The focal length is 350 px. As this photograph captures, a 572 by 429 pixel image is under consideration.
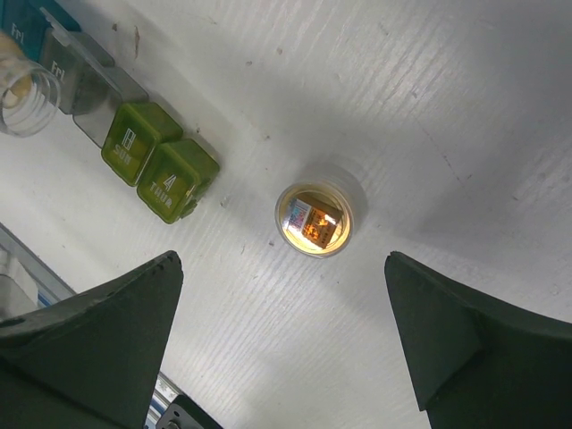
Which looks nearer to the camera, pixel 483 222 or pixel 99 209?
pixel 483 222

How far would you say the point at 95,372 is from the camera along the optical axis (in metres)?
0.08

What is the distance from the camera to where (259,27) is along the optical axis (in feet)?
0.51

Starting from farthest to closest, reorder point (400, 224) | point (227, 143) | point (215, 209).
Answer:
1. point (215, 209)
2. point (227, 143)
3. point (400, 224)

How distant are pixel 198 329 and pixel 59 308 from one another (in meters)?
0.18

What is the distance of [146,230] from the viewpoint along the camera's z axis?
239 millimetres

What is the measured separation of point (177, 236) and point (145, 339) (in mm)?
124

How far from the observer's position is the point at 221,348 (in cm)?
25.2

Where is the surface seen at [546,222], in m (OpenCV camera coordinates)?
(0.102, 0.002, 0.135)

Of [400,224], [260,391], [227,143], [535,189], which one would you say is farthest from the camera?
[260,391]

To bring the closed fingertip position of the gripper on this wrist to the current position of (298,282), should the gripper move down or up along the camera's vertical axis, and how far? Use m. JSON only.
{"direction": "down", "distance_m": 0.020}

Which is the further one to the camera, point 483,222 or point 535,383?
point 483,222

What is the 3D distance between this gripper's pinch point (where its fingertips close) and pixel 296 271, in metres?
0.05

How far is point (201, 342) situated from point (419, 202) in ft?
0.63

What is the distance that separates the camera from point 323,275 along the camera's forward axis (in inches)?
7.48

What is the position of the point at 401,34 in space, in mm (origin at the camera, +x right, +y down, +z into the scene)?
(44, -71, 133)

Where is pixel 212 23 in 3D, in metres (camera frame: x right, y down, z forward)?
(-0.036, -0.092, 0.165)

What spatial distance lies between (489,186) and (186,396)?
0.30 m

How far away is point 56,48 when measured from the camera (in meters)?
0.18

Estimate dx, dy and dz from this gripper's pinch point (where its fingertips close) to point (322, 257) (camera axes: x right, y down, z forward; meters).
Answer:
(0.019, 0.003, 0.024)

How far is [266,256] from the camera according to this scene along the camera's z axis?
0.20 metres

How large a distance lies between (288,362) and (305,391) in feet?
0.08

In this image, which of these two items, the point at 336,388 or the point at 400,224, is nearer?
the point at 400,224

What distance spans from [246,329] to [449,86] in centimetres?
18.4

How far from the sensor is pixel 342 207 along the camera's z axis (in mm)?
158

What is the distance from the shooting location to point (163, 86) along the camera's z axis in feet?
0.62

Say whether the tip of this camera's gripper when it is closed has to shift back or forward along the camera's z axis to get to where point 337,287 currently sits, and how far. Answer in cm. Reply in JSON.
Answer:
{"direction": "forward", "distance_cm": 3.9}
